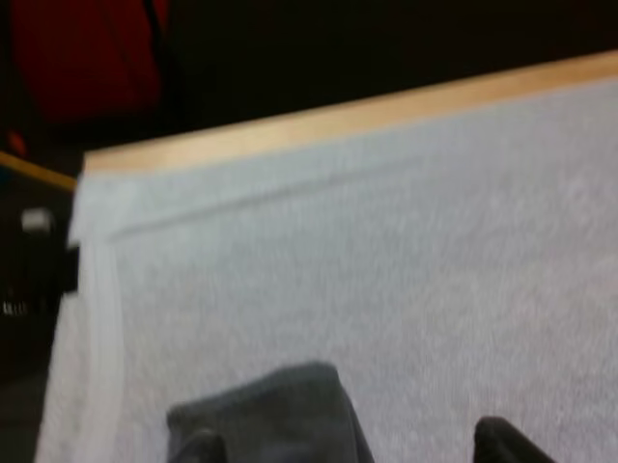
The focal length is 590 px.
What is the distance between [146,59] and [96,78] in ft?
0.535

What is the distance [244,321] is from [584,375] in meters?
0.278

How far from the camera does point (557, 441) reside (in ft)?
1.406

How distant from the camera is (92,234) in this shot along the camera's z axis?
1.948 ft

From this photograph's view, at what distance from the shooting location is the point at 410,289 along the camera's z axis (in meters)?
0.516

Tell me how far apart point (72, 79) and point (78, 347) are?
1.357m

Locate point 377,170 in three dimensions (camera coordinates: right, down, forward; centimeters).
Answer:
(5.6, -7.3, 59.7)

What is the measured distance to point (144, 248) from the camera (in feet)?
1.886

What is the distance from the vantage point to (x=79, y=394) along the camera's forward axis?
1.631ft

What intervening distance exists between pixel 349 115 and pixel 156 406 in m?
0.367

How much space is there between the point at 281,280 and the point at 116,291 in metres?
0.155

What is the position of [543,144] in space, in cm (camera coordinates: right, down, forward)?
(21.9, -9.7, 58.8)

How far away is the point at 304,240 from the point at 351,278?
62 millimetres

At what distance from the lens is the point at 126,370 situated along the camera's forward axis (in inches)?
19.82

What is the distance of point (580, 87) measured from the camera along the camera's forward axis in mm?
629

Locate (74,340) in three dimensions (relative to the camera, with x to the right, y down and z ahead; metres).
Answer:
(-0.220, 0.087, 0.526)

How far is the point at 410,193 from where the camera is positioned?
57.5 centimetres

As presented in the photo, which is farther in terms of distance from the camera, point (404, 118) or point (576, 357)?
point (404, 118)

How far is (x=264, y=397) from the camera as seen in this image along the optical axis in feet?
1.450

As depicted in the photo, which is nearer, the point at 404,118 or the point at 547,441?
the point at 547,441
